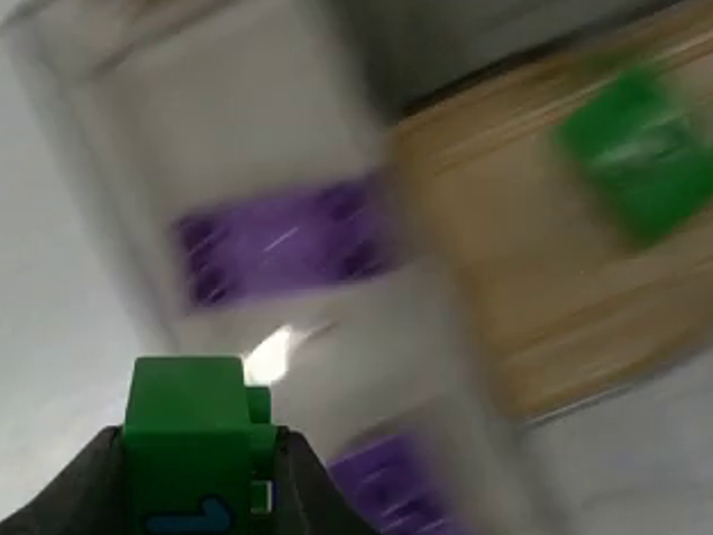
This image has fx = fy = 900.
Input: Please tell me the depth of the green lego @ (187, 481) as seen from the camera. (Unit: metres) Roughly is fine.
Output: 0.13 m.
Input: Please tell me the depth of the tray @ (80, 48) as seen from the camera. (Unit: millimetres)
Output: 276 mm.
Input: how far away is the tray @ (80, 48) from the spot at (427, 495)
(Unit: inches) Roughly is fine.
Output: 7 in.
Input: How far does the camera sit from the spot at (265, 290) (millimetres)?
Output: 276 mm.
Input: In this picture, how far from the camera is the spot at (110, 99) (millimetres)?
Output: 299 mm.
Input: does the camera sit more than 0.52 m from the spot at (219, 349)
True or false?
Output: False.
